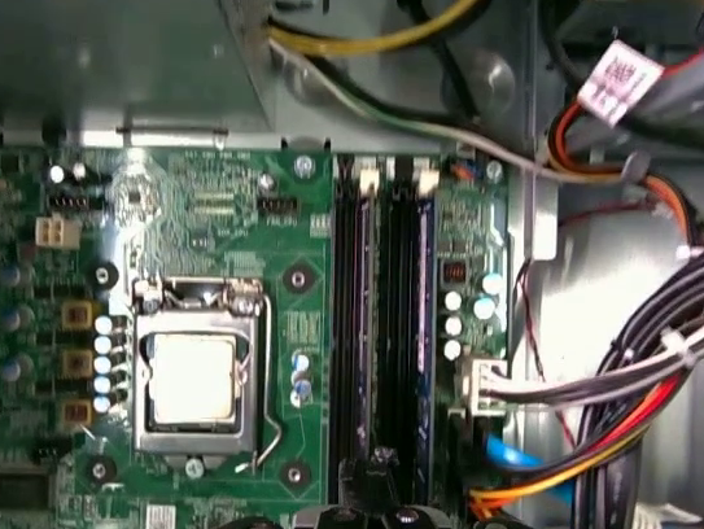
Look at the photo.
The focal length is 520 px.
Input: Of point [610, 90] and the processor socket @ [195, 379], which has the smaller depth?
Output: point [610, 90]
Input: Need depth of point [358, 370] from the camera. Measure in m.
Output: around 0.19 meters
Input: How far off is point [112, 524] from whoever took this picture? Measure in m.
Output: around 0.19 meters
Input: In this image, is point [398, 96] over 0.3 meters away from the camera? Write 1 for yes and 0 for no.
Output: 0
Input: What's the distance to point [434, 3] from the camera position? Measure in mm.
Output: around 213 millimeters
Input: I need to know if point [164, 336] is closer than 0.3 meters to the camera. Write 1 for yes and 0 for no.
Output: 1
